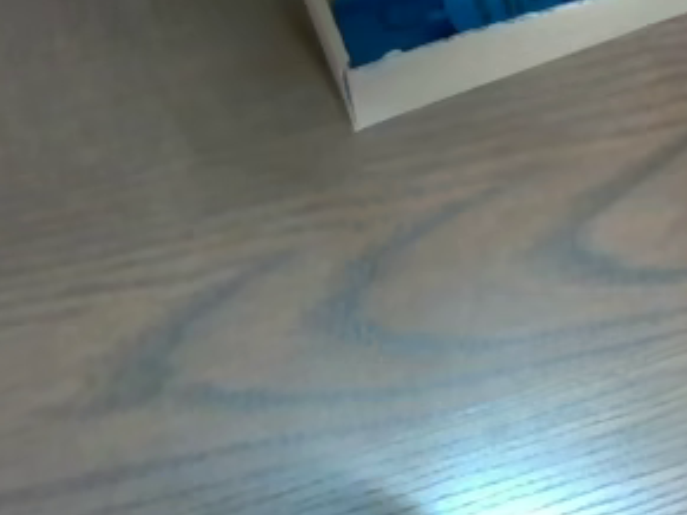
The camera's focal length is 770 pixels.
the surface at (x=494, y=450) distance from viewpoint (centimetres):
35.2
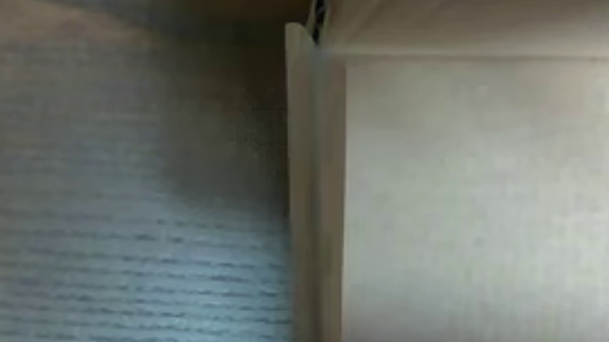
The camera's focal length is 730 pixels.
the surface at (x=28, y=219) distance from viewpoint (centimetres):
16.8
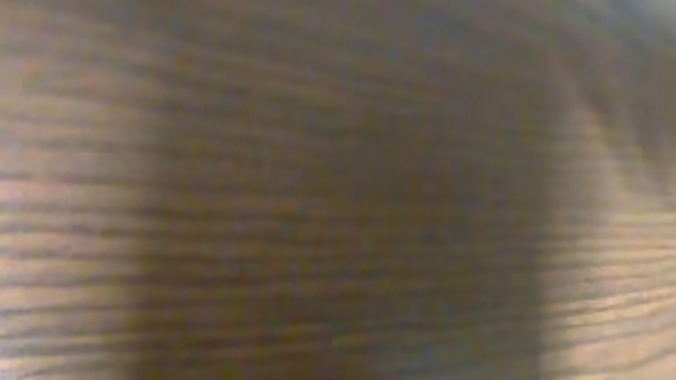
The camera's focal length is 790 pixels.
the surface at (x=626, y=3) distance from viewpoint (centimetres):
33.7
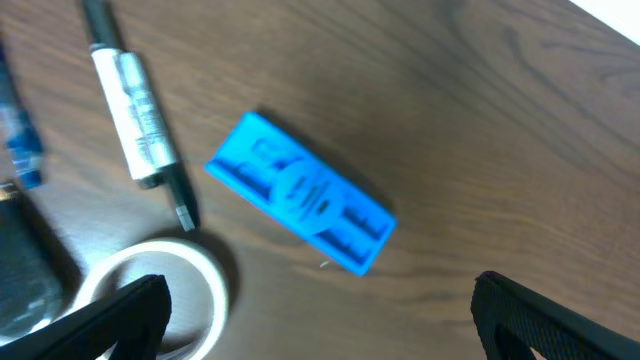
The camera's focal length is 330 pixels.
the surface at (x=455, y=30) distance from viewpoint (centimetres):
29.6
